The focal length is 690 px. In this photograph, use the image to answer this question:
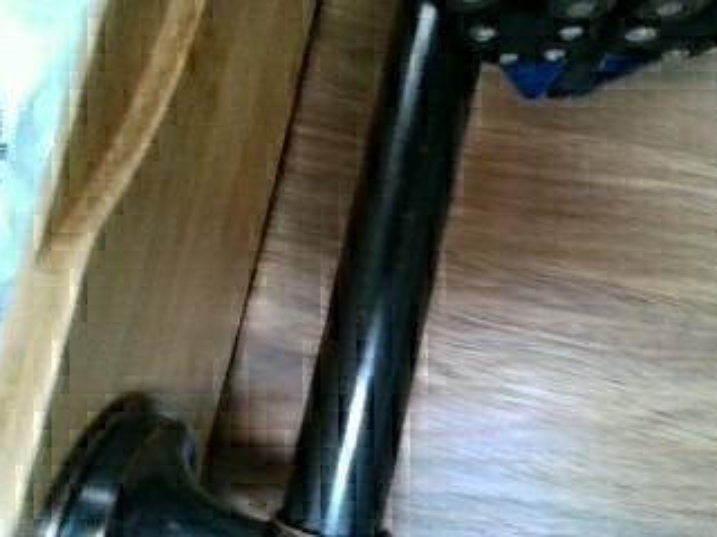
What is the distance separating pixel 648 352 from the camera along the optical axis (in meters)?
0.199

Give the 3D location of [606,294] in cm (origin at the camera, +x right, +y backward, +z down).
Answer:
(7.4, -20.3, 0.8)

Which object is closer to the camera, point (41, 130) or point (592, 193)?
point (41, 130)

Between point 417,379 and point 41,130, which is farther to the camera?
point 417,379

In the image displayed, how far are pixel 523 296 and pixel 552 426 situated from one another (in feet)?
0.129

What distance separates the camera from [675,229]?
0.203 m

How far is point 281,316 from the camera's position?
0.221 meters

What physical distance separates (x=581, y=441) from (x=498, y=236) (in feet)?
0.216

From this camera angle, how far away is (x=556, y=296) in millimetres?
205

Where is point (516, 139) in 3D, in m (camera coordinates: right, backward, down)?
(0.050, -0.214, -0.040)

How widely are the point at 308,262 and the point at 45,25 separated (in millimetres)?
97

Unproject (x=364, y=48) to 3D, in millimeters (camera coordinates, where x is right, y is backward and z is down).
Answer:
(2, -230, -73)

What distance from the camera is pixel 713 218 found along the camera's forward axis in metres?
0.201

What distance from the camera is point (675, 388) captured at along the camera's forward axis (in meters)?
0.196

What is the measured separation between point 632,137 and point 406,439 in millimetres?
116

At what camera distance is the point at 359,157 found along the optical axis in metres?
0.226

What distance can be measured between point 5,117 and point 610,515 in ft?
0.642

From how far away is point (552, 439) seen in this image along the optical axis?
0.200 metres

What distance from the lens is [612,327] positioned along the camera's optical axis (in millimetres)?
202

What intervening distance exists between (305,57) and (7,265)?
0.367 feet
